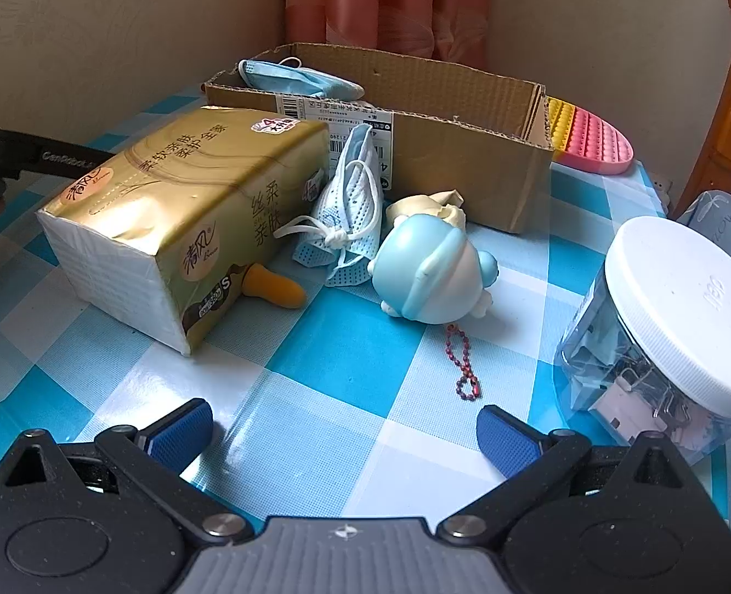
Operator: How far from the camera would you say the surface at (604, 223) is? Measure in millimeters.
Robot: Roughly 269 mm.
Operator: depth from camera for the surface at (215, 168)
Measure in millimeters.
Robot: Roughly 162 mm.
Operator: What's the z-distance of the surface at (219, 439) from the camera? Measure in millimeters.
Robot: Roughly 139 mm.
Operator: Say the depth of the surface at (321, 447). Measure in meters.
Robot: Roughly 0.141 m.
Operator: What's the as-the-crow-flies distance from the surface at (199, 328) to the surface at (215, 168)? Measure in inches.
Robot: Roughly 2.7 in.
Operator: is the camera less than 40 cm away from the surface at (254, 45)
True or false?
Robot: False.
